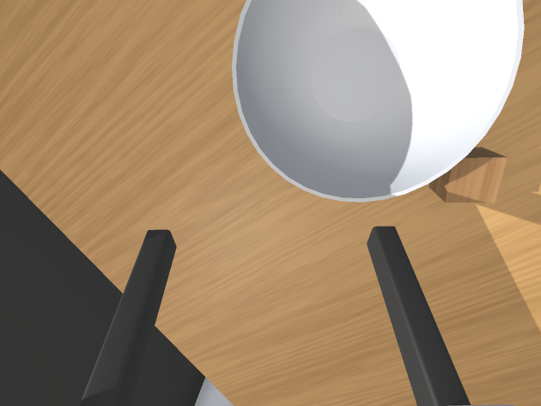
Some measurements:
When the point at column 150, row 138 and the bowl located at column 372, row 87 are compared by camera distance, the farther is the point at column 150, row 138.
The photo places the block located at column 471, row 178 at a depth of 22 cm.
Depth comparison of the point at column 4, row 233 and the point at column 194, row 12: the farther is the point at column 4, row 233.
Between the point at column 195, row 69 and the point at column 363, row 23, the one that comes first in depth is the point at column 363, row 23.
The z-distance from the camera to the point at column 208, row 212 is 31 cm.
The estimated depth of the point at column 457, row 280 from the camera is 29 cm.
